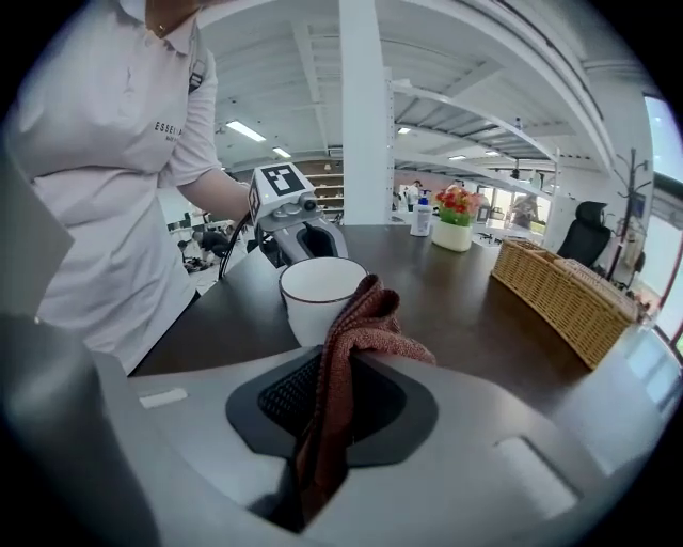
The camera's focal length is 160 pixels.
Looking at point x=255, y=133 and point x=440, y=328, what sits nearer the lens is point x=440, y=328.
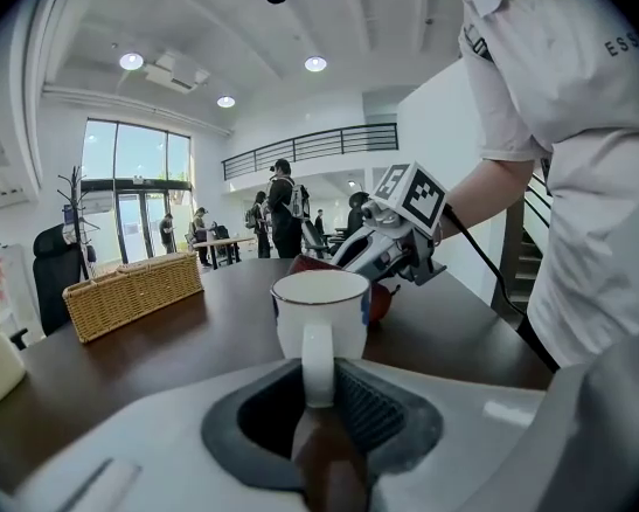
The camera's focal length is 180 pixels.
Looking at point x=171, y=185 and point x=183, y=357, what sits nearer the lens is point x=183, y=357.
